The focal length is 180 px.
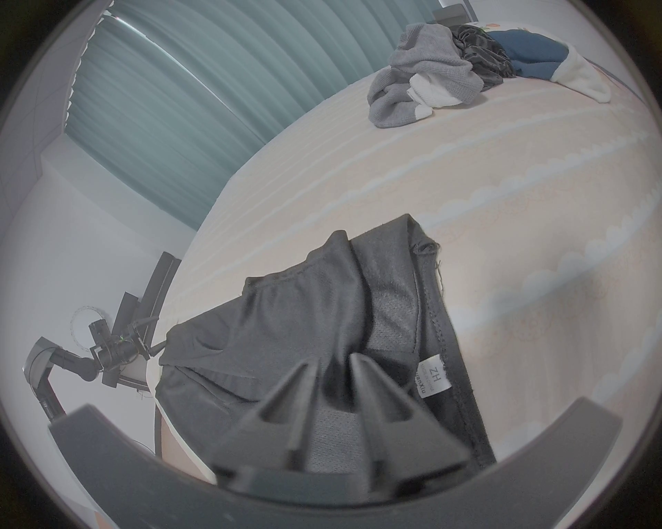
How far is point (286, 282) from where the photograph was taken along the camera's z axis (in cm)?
18.4

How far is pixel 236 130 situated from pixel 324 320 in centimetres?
173.8

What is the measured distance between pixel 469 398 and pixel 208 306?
0.383 metres

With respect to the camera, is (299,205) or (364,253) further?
(299,205)

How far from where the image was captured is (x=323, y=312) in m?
0.141

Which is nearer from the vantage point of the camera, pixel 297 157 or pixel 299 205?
pixel 299 205

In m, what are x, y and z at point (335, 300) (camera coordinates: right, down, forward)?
(0.004, 0.028, 0.138)

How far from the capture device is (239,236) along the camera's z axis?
36.0 centimetres

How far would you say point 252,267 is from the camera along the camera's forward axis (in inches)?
10.00

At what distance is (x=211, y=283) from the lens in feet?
1.131

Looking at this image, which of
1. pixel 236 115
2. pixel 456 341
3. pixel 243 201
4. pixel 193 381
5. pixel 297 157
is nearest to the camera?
pixel 456 341

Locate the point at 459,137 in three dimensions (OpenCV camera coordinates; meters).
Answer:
(0.143, -0.140, 0.143)

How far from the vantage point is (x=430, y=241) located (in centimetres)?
11.2

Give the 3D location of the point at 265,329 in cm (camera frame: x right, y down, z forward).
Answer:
(-6.8, 6.8, 17.5)

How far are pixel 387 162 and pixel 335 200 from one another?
78mm

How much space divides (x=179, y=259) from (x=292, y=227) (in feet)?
8.255

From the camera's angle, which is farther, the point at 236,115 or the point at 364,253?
the point at 236,115

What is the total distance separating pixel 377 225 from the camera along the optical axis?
0.155 m

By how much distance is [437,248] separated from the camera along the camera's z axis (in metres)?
0.110

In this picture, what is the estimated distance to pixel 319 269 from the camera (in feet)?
0.522

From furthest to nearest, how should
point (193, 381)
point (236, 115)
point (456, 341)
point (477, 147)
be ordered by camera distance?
point (236, 115), point (193, 381), point (477, 147), point (456, 341)

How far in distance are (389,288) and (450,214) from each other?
0.077m

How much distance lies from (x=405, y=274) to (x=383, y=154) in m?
0.175
